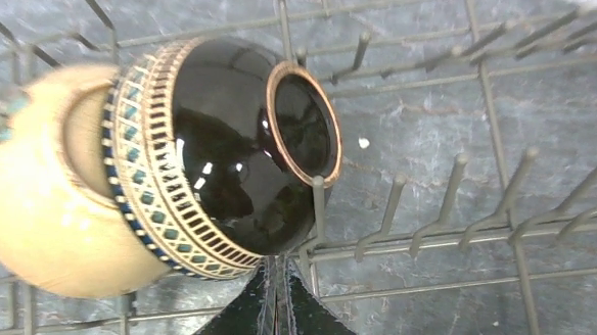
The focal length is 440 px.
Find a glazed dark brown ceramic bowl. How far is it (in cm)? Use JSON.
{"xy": [222, 137], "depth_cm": 15.8}
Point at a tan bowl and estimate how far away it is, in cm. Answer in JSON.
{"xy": [53, 230], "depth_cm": 17.2}
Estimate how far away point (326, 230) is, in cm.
27.9
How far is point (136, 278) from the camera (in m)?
0.200
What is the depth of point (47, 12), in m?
0.337
